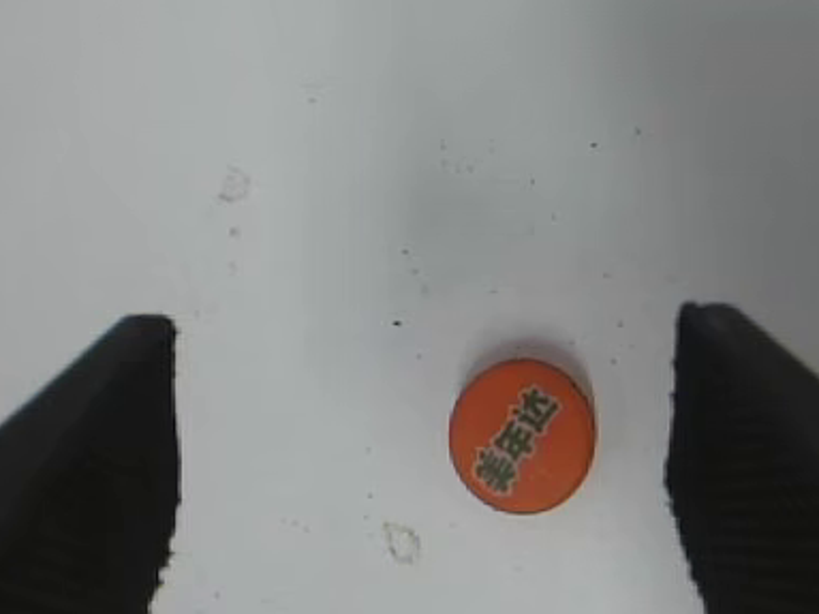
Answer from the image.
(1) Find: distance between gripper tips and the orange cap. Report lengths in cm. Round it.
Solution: About 8 cm
